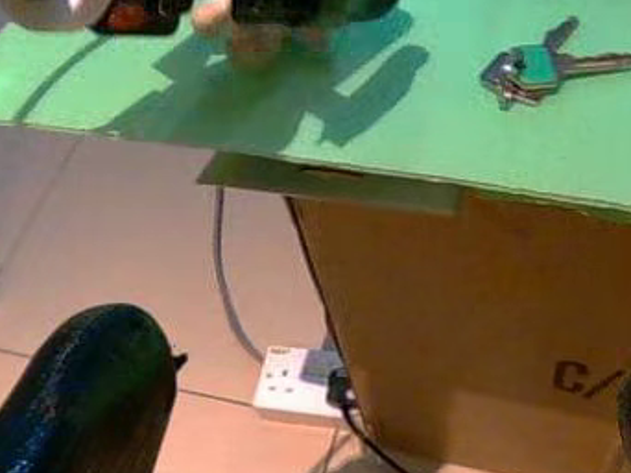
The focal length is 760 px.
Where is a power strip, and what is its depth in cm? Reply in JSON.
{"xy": [301, 381], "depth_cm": 85.6}
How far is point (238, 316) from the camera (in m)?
0.93
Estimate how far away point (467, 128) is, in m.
0.28
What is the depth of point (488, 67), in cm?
29.0
